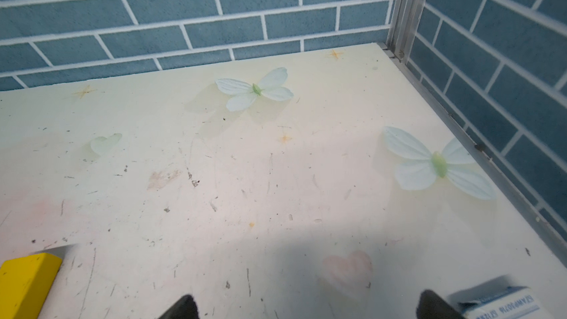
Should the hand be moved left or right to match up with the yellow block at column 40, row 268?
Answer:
left
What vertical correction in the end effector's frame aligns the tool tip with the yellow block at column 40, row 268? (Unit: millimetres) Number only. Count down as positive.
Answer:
43
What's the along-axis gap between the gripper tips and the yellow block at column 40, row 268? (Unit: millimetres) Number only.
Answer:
54
